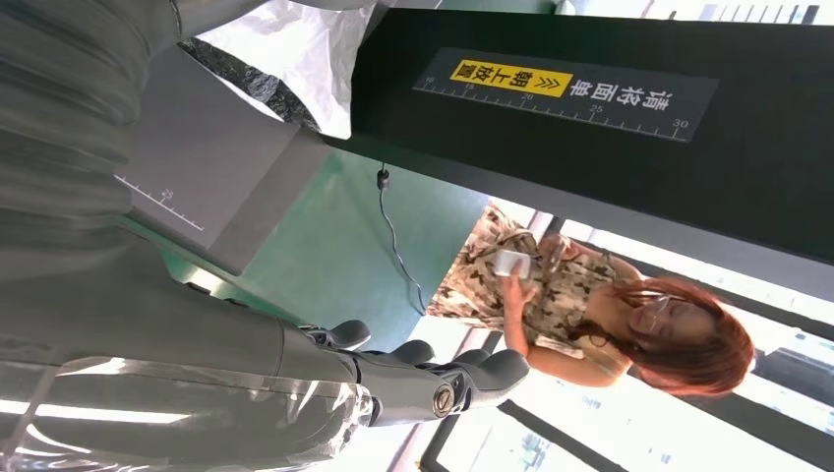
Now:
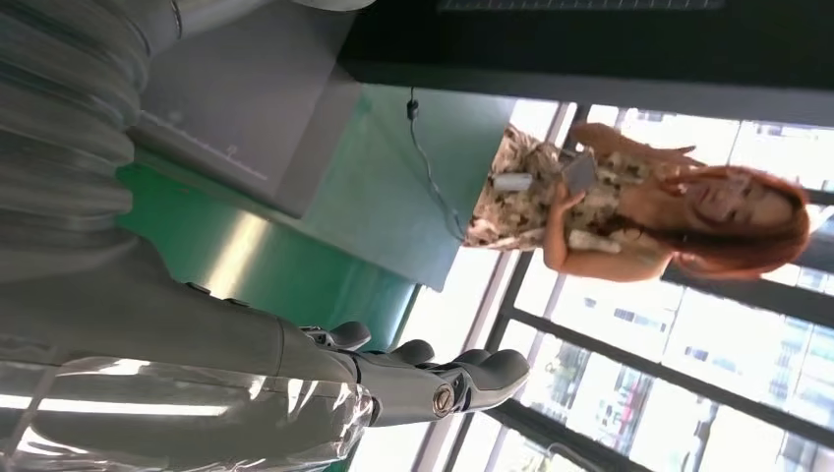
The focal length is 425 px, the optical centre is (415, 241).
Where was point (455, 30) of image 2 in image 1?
[428, 113]
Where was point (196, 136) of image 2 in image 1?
[126, 175]
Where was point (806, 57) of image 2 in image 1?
[772, 212]
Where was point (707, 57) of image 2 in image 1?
[673, 190]
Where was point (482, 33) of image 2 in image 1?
[453, 121]
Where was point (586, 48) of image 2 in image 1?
[553, 156]
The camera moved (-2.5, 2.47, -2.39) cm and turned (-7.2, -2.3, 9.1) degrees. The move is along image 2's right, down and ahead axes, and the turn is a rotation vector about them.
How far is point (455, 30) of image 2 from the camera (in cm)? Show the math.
Same point in image 1: (428, 113)
Lens distortion: small
With the camera's turn undone = (428, 113) rotated by (7.2, 2.3, -9.1) degrees = (420, 50)
Shift in x = 420 - 455 = -35 px
Pixels from centre = 420 - 415 = 5 px
Depth = (focal length * move right - pixels from centre * move ahead) / shift = (425 * (-2.5) - 5 * (-2.39)) / (-35) = (-1062.5 - (-11.95)) / (-35) = -1050.55 / (-35) = 30.0 cm
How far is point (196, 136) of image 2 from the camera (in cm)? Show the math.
Same point in image 1: (126, 175)
Lens distortion: small
With the camera's turn undone = (126, 175) rotated by (7.2, 2.3, -9.1) degrees = (134, 167)
Shift in x = 134 - 196 = -62 px
Pixels from centre = 134 - 415 = -281 px
Depth = (focal length * move right - pixels from centre * move ahead) / shift = (425 * (-2.5) - (-281) * (-2.39)) / (-62) = (-1062.5 - 671.59) / (-62) = -1734.09 / (-62) = 28.0 cm
